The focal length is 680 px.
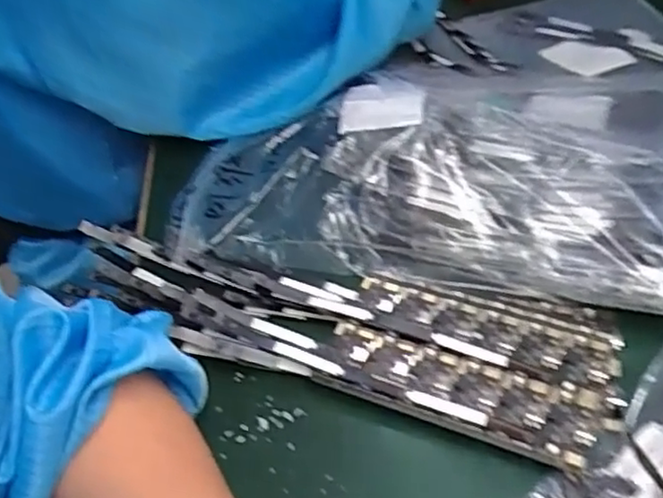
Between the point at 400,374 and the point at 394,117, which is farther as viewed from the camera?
the point at 394,117

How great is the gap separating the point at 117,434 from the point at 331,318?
13.2cm

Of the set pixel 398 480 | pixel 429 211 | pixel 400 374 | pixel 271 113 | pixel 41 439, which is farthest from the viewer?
pixel 271 113

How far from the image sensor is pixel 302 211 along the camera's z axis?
1.318 ft

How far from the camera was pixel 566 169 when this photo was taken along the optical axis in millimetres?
378

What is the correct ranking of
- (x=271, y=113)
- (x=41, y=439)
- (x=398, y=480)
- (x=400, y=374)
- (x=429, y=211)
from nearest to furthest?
(x=41, y=439) < (x=398, y=480) < (x=400, y=374) < (x=429, y=211) < (x=271, y=113)

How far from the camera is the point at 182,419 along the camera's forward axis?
0.299 metres

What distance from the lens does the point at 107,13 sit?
1.416 ft

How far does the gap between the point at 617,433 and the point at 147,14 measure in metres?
0.362

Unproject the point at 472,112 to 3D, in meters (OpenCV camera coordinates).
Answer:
(0.085, -0.082, 0.407)

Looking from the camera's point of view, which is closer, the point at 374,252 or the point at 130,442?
the point at 130,442

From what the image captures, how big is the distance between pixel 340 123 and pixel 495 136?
9.3 centimetres

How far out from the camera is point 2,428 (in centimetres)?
25.8

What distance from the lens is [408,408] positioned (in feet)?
1.060

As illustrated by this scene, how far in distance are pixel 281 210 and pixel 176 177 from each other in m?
0.149

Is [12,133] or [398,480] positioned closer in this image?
[398,480]

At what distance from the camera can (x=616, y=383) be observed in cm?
32.9

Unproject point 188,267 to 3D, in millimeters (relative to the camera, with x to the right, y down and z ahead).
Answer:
(-84, 11, 398)

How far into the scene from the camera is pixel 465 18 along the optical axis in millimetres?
599

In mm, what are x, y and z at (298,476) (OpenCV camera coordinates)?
(-15, 106, 313)

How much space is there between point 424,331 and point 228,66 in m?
0.233

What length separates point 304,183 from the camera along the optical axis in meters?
0.404

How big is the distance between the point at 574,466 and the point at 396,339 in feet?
0.339
